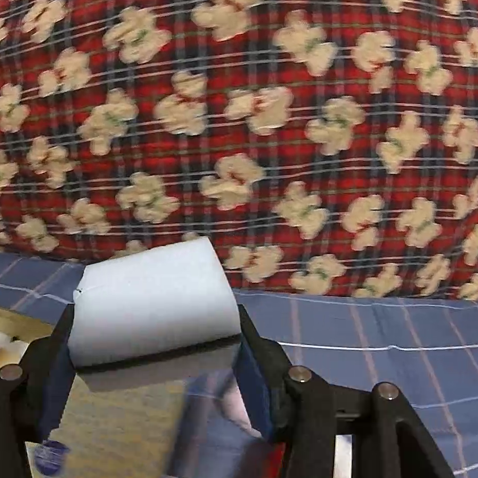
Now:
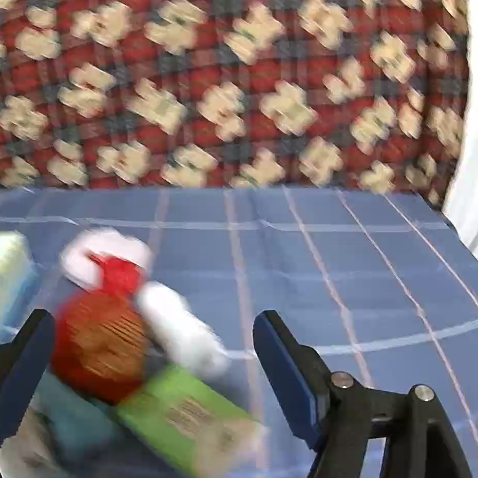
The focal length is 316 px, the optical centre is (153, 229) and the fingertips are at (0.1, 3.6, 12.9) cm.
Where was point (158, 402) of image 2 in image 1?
out of view
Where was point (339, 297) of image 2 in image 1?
[454, 424]
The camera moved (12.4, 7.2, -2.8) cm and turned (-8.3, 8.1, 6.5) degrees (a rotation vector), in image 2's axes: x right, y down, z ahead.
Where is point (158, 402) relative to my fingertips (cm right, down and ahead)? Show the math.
In image 1: out of view, so can't triangulate
Depth by eye ~ 15.8 cm
Right of the camera ~ 0.3 cm
Down from the camera ~ 9.6 cm
Offset = (right, down, depth) - fingertips = (0.3, 9.6, 15.8) - (0.1, 3.6, 12.9) = (0.2, 6.0, 2.9) cm
Is that point where the fingertips would close? no
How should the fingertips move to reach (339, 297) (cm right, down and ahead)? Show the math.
In image 1: (454, 424)
Lens distortion: too large to triangulate
Depth by eye ~ 24.8 cm
Right of the camera ~ 17.0 cm
Down from the camera ~ 6.1 cm
Offset = (right, down, depth) - fingertips = (17.0, 6.1, 24.8) - (0.1, 3.6, 12.9) = (16.9, 2.5, 11.9) cm
Is that point where the fingertips would close? no
